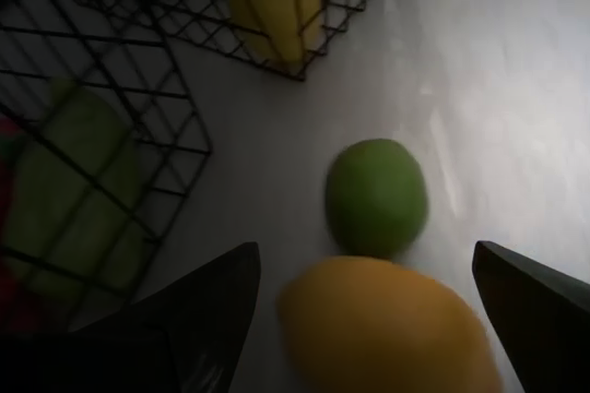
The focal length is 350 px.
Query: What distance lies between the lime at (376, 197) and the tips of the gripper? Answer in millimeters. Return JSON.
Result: {"answer_mm": 32}
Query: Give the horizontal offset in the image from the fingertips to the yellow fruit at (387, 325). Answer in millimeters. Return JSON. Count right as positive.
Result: {"right_mm": 5}
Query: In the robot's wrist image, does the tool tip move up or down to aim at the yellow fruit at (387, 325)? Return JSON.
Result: {"answer": "down"}
